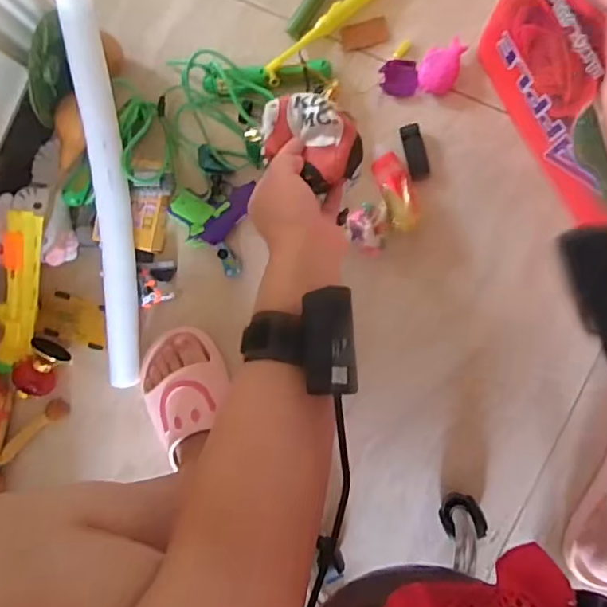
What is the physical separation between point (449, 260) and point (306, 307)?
0.38m

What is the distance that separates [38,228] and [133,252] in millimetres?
117

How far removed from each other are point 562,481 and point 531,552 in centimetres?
33.0

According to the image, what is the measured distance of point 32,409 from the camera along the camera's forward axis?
77.0cm

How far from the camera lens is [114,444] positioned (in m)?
0.78

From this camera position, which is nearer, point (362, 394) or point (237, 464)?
point (237, 464)

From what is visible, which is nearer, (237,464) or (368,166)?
(237,464)

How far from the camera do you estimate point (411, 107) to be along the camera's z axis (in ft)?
2.31

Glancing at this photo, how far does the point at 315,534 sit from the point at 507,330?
0.42 metres

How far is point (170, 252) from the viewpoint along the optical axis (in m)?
0.74

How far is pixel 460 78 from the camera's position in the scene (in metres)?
0.69

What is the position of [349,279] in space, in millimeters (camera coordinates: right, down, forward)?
(57, -30, 707)

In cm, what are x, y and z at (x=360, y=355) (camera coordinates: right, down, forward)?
(7.1, 6.5, 71.4)

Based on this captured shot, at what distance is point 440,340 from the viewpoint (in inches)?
27.94

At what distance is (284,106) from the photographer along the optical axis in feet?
1.70

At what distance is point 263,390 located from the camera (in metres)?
0.39

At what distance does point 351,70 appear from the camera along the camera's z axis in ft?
2.36

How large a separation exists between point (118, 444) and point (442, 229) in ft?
1.70

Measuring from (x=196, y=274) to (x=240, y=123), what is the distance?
19.9 centimetres

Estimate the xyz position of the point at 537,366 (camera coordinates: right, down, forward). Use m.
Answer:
(0.288, 0.077, 0.706)
